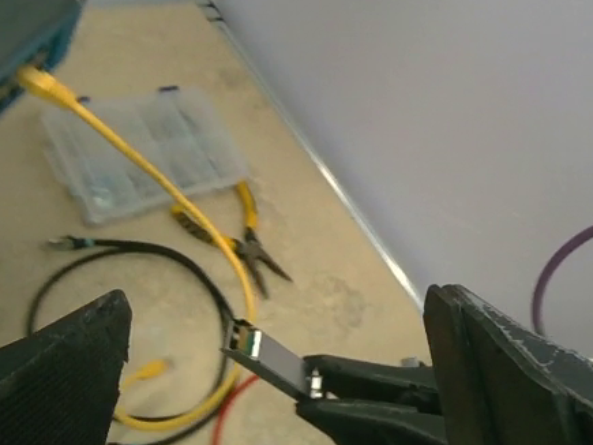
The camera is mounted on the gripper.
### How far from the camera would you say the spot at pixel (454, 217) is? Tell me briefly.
Looks like 78.1 cm.

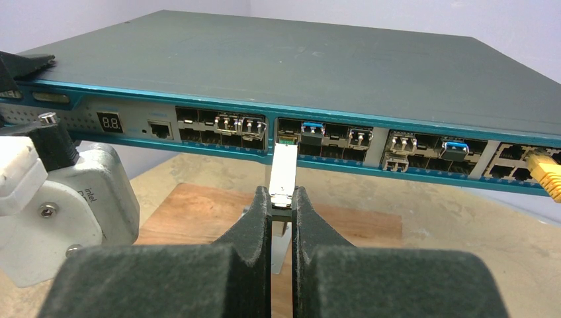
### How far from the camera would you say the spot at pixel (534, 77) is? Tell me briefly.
Looks like 24.9 cm.

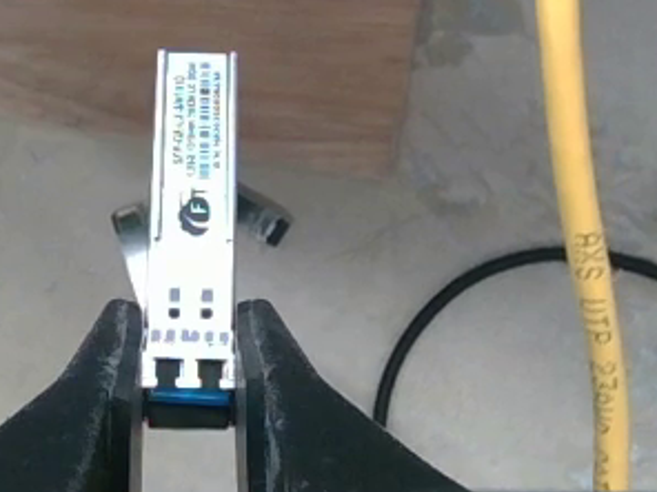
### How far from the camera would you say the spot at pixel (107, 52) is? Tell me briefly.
Looks like 42.8 cm.

